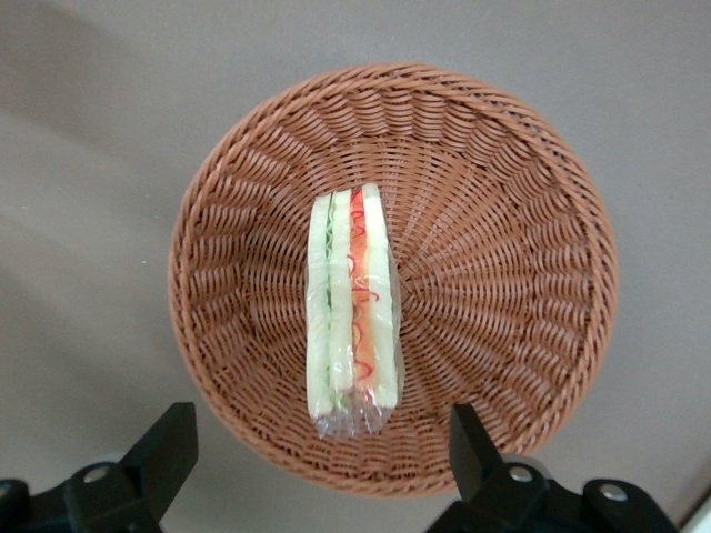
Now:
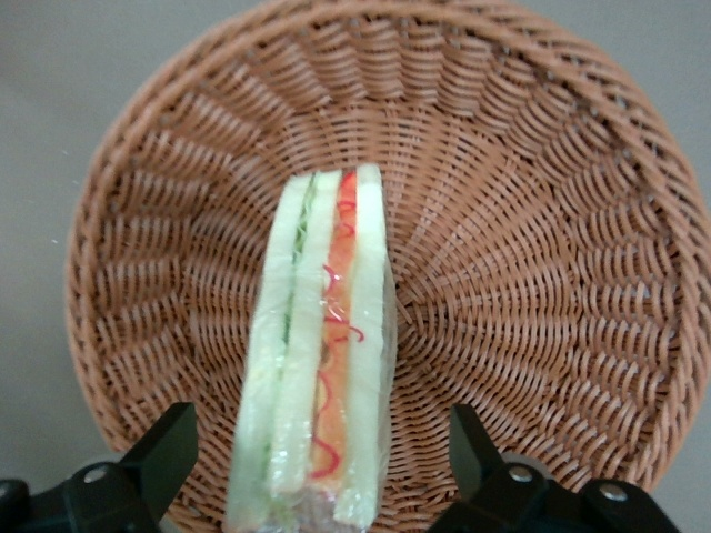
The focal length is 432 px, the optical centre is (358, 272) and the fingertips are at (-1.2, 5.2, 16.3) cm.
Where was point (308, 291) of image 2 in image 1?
[339, 272]
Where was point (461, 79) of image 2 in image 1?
[427, 119]
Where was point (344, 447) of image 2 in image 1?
[374, 362]
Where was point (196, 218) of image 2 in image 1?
[248, 233]
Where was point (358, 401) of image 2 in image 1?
[379, 335]
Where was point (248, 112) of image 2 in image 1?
[282, 156]
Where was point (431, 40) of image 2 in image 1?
[403, 98]
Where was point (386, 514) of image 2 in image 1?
[408, 435]
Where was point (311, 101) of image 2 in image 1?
[324, 142]
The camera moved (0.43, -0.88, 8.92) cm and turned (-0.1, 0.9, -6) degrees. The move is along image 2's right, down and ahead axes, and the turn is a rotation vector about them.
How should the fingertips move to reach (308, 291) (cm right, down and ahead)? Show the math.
In image 1: (339, 272)
Lens distortion: small
Corrected for the turn = (339, 272) rotated by (0.1, -0.9, 6) degrees = (332, 269)
Parallax in x = 332 - 308 = 24 px
Pixels from centre = 332 - 358 = -26 px
Depth = (focal length · move right - pixels from centre · move ahead) / parallax = (432 · 0.43 - (-26) · 8.92) / 24 = (185.76 - (-231.92)) / 24 = 417.68 / 24 = 17.4 cm
Right of the camera = (x - centre x) · depth / focal length = (308 - 358) · 17.4 / 432 = -2.0 cm
Down from the camera = (y - centre y) · depth / focal length = (291 - 272) · 17.4 / 432 = 0.8 cm
From the fingertips = (right, down, depth) - fingertips = (-2.0, 0.8, 17.4) - (-1.2, 5.2, 16.3) = (-0.8, -4.4, 1.1) cm
Between the fingers? no
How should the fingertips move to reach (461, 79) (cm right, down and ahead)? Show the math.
In image 1: (427, 119)
Lens distortion: small
Corrected for the turn = (427, 119) rotated by (0.1, -0.9, 6) degrees = (436, 126)
Parallax in y = 126 - 79 = 47 px
Pixels from centre = 126 - 272 = -146 px
Depth = (focal length · move down - pixels from centre · move ahead) / parallax = (432 · (-0.88) - (-146) · 8.92) / 47 = (-380.16 - (-1302.32)) / 47 = 922.16 / 47 = 19.6 cm
Right of the camera = (x - centre x) · depth / focal length = (461 - 358) · 19.6 / 432 = 4.7 cm
Down from the camera = (y - centre y) · depth / focal length = (79 - 272) · 19.6 / 432 = -8.8 cm
From the fingertips = (right, down, depth) - fingertips = (4.7, -8.8, 19.6) - (-1.2, 5.2, 16.3) = (5.9, -14.0, 3.3) cm
Between the fingers? no
